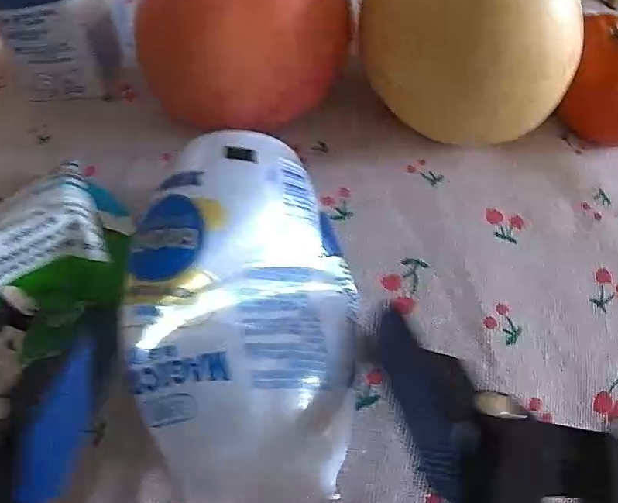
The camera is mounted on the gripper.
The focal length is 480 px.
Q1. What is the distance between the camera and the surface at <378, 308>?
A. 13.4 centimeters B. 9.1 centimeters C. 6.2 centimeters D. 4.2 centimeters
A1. A

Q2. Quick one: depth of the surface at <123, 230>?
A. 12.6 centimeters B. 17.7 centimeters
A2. A

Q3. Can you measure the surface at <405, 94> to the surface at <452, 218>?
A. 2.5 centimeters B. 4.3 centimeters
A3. B

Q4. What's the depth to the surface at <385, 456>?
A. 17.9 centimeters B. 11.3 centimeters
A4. B

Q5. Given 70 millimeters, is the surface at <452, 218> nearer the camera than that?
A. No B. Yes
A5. A

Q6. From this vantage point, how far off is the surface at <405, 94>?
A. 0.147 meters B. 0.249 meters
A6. A

